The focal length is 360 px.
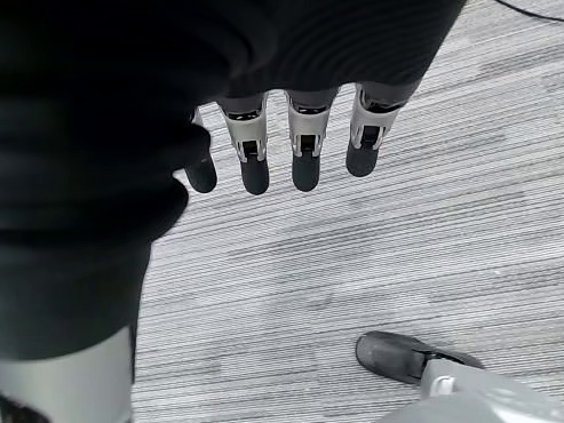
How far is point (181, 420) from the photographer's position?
2.260ft

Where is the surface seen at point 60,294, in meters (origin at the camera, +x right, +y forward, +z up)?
(-0.035, 0.056, -0.013)

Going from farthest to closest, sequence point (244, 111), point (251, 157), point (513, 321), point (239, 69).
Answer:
1. point (513, 321)
2. point (251, 157)
3. point (244, 111)
4. point (239, 69)

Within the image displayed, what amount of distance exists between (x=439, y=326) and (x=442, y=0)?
0.64 meters

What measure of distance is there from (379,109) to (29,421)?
14.0cm

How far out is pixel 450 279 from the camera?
0.62m

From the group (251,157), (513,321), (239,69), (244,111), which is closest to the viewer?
(239,69)

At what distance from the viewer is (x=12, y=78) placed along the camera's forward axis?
0.06 m

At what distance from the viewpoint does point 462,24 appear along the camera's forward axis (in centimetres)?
70.2

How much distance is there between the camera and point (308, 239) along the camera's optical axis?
671 millimetres

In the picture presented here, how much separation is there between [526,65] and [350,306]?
53.1 centimetres

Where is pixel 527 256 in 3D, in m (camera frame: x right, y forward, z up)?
(0.400, 0.593, -0.074)

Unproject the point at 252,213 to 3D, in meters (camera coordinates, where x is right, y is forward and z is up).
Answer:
(-0.061, 0.715, -0.004)

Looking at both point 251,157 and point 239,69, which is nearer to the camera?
point 239,69

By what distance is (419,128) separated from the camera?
0.68 m

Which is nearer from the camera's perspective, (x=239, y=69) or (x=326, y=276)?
(x=239, y=69)

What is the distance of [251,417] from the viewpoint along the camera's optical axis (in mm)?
651

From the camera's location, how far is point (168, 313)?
0.73 metres

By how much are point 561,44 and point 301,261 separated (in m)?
0.60

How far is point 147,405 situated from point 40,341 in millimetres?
790

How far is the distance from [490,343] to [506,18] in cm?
58.7

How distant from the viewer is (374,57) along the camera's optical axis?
0.268 ft

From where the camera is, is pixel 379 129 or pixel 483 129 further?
pixel 483 129
